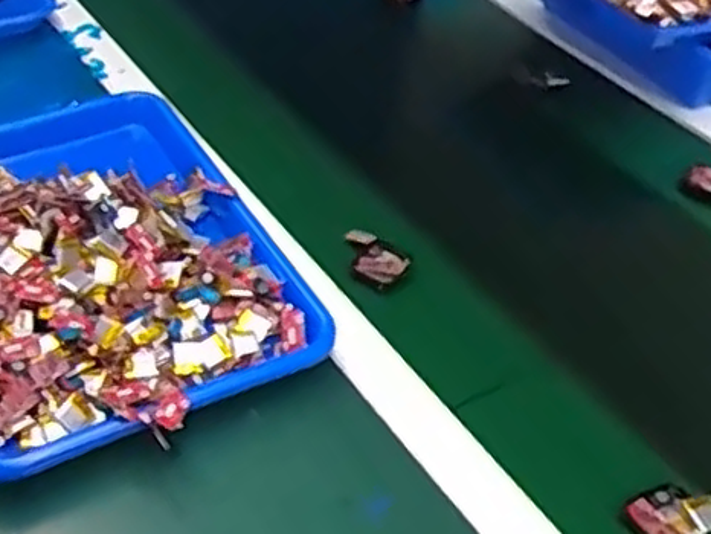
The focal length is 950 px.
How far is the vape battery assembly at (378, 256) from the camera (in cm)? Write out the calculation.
Opposite edges: (344, 235), (407, 273)
Actual span ≈ 5.5 cm
Apparent span = √((407 - 344)² + (273 - 235)²) = 74 px
Distance from the camera = focal length × actual span / apparent span = 950 × 5.5 / 74 = 70.6 cm
